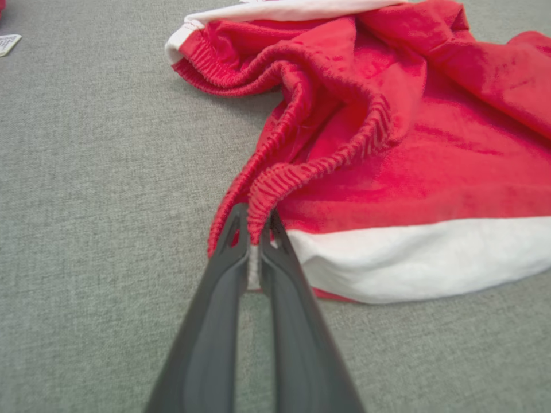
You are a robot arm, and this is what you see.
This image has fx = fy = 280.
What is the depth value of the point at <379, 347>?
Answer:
About 117 millimetres.
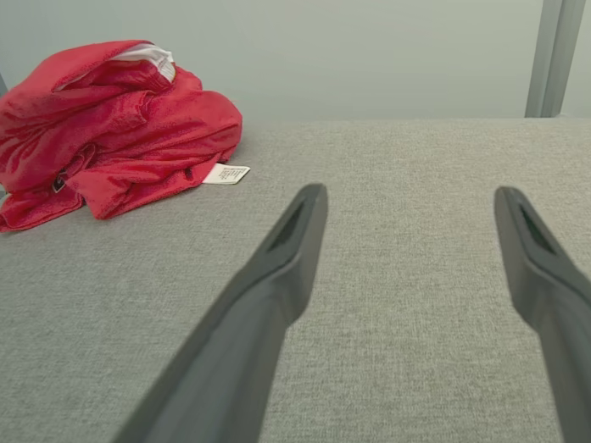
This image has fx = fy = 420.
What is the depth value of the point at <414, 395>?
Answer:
About 198 millimetres.
